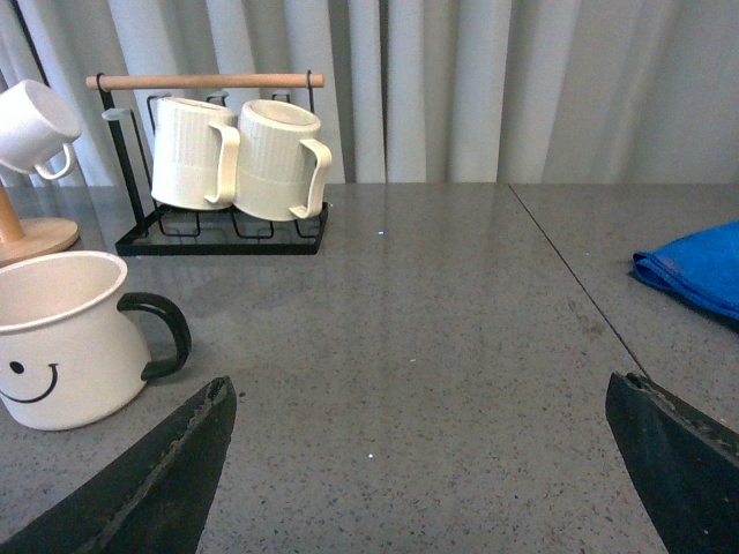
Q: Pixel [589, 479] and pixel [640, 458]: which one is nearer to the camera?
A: pixel [640, 458]
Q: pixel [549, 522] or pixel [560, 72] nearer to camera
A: pixel [549, 522]
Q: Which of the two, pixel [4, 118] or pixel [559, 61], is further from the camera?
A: pixel [559, 61]
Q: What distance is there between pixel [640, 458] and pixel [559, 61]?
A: 68 cm
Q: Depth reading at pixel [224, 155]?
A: 43 cm
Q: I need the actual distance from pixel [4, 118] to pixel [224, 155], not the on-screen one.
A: 22 cm
